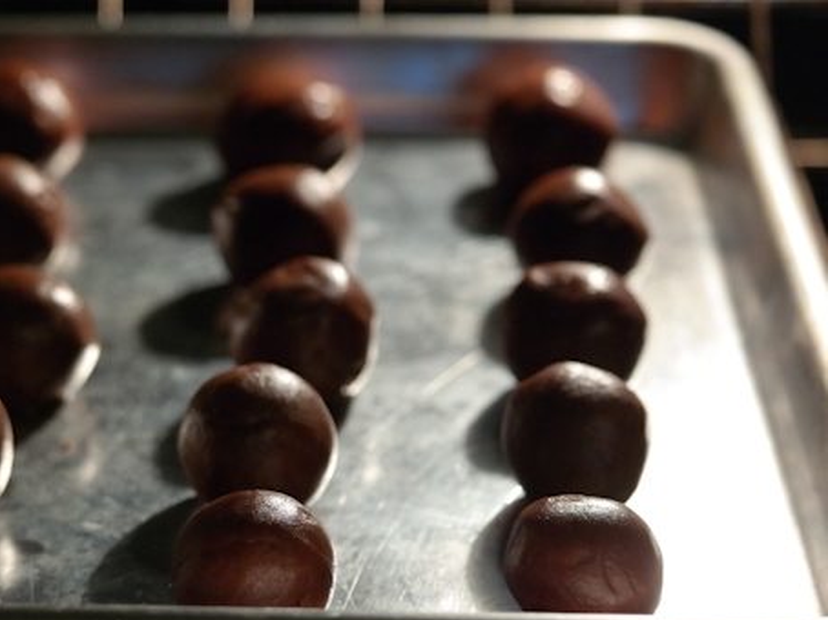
**Question:** Would the chocolate dough ball @ (254, 553) go between two walls 3 in apart? Write 1 for yes and 0 for no.
**Answer:** 1

